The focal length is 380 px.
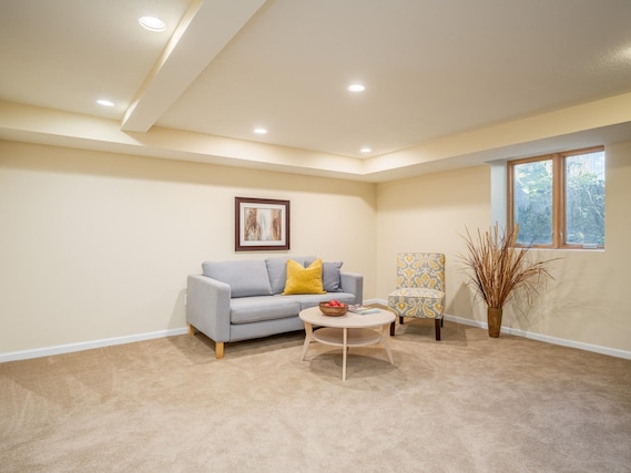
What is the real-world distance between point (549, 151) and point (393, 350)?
2.70 metres

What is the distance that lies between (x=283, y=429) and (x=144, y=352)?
2116 mm

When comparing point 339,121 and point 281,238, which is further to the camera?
point 281,238

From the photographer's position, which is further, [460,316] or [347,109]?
[460,316]

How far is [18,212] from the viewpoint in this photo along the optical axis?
3.61m

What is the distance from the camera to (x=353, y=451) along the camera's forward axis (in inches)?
81.0

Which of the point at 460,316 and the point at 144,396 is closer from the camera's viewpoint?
the point at 144,396

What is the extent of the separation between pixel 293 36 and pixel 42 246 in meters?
3.23

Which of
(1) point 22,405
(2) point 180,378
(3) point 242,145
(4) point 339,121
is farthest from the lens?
(3) point 242,145

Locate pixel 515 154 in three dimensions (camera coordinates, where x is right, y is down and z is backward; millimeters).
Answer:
(2223, -914, -4138)

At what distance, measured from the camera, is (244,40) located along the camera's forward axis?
2.20 m

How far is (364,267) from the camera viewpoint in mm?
6206

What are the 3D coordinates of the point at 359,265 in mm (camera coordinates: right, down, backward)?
(730, 471, -6145)

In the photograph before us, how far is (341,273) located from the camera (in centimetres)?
485

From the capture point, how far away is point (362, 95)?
3052 mm

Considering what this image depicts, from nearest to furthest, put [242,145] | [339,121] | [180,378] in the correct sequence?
1. [180,378]
2. [339,121]
3. [242,145]

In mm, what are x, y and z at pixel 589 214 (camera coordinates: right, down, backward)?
(2876, -233, -3885)

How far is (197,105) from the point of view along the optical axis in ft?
10.9

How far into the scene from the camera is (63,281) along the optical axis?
384 cm

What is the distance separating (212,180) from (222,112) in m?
1.39

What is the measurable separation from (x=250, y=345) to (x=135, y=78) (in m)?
2.71

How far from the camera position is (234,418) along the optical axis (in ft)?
8.00

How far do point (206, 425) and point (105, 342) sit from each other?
2267mm
